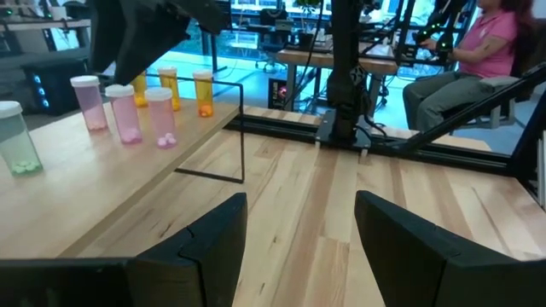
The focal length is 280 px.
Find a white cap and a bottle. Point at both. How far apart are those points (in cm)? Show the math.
White cap: pixel (84, 81), depth ≈ 30.4 cm
Bottle: pixel (120, 93), depth ≈ 28.4 cm
Gap across the image ≈ 5.6 cm
Depth gap = 30.4 − 28.4 = 2.0 cm
Distance = √(gap across the image² + depth gap²) = √(5.6² + 2.0²) = 5.9 cm
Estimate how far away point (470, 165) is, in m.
0.584
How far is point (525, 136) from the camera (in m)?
0.535
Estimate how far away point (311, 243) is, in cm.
38.7
